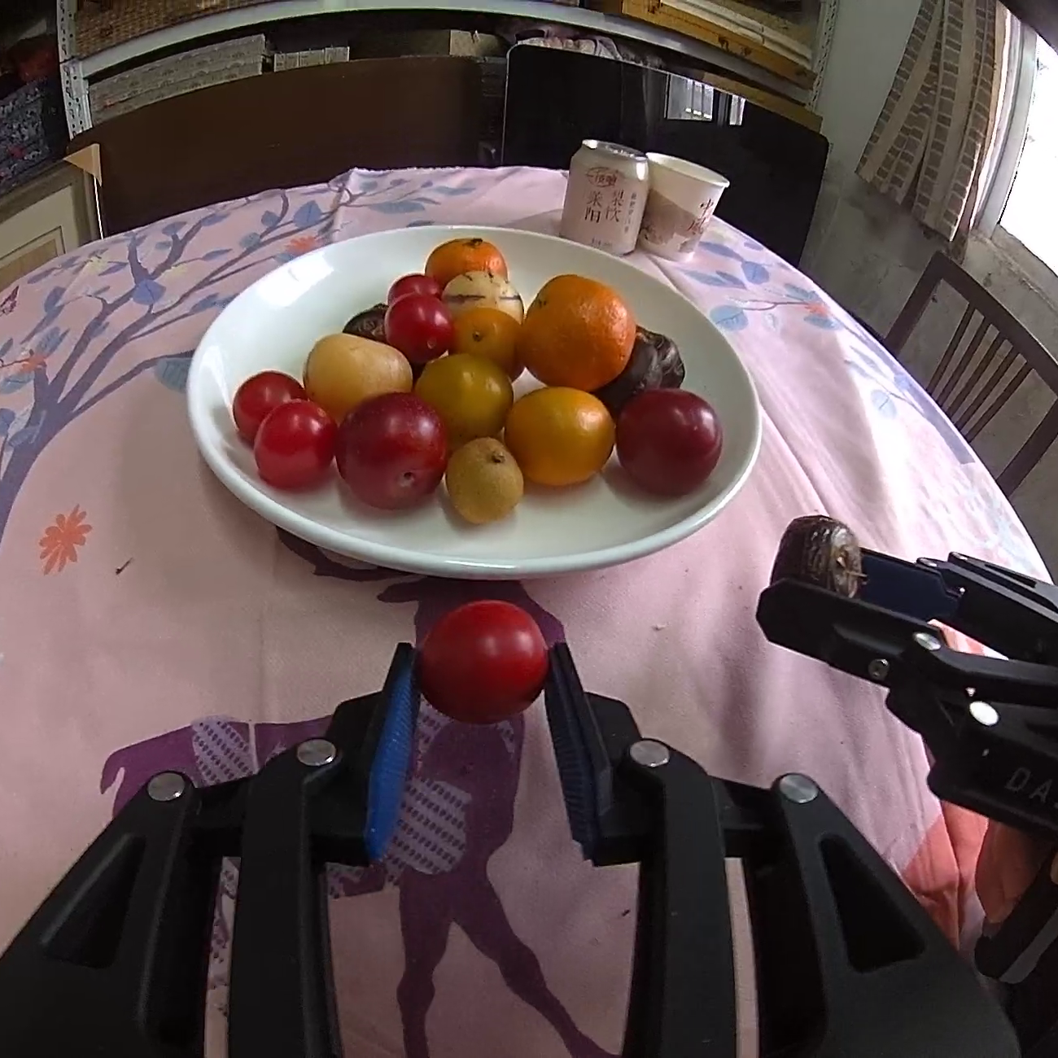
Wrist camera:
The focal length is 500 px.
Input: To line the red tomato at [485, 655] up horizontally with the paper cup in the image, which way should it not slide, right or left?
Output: left
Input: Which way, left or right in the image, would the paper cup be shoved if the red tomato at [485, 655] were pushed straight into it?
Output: right
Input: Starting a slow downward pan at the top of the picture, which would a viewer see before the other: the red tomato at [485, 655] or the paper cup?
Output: the paper cup
